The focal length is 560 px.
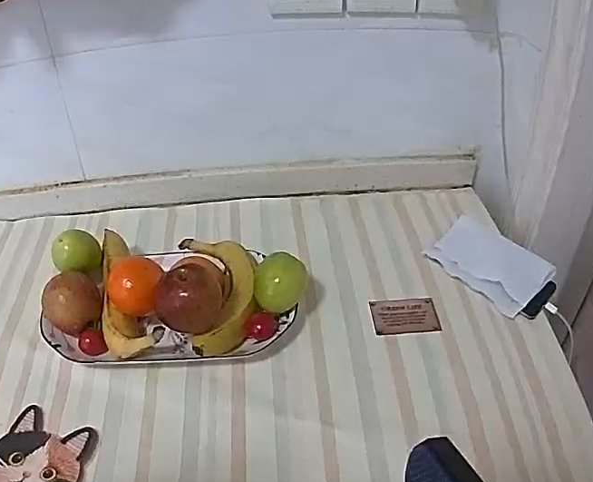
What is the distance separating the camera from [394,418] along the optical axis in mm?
509

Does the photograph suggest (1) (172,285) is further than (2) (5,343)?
No

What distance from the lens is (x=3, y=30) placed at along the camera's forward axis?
579 millimetres

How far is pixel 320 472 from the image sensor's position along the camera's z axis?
464mm

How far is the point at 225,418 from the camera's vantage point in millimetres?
506

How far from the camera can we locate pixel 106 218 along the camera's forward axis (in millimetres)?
742

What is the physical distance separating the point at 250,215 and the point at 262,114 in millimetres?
134

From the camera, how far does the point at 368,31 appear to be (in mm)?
655

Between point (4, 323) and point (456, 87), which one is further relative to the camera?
point (456, 87)

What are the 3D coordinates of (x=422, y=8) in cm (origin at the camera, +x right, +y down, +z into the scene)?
(16.4, -28.2, 63.8)

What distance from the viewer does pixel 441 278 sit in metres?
0.659

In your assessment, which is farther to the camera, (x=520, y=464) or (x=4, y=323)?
(x=4, y=323)

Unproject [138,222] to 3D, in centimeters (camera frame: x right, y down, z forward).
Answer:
(-21.2, -2.6, 73.5)

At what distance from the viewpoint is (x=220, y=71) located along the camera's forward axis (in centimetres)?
66.8

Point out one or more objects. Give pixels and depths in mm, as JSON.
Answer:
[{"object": "brown fruit", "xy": [70, 302], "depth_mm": 530}, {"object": "oval plate", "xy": [274, 339], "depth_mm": 547}, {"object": "red apple", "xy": [190, 295], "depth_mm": 502}]

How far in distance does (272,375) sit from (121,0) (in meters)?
0.451

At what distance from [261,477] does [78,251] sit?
12.14 inches

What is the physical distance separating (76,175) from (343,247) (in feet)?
1.232
